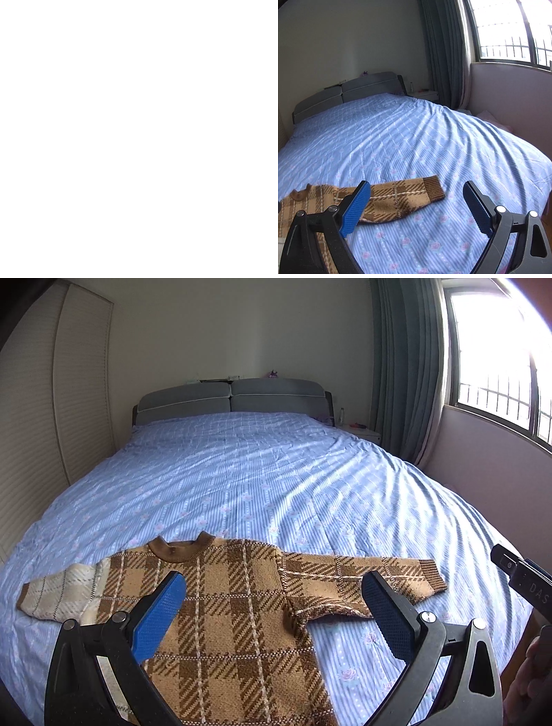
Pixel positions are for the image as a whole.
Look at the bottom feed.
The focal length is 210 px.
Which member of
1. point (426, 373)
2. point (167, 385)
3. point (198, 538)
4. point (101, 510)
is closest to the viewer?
point (198, 538)

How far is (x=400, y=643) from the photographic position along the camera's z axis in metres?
0.06

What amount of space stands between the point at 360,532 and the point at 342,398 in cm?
212.5

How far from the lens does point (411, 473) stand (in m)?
0.77

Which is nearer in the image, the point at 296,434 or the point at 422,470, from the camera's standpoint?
the point at 296,434

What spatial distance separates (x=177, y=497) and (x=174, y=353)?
6.495ft

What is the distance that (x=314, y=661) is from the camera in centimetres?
22.0

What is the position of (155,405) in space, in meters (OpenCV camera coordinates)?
(-1.077, -0.966, 1.540)

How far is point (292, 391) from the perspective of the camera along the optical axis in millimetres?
1716

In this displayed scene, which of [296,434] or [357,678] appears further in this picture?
[296,434]

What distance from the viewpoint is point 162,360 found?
4.994ft

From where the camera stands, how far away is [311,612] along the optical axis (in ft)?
0.85

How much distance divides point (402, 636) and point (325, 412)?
6.658 feet

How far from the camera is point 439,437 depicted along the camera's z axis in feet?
4.11

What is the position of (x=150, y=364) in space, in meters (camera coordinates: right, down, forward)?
(-1.258, -1.512, 1.509)

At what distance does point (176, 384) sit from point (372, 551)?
7.286ft

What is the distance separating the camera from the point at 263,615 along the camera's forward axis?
0.895 ft

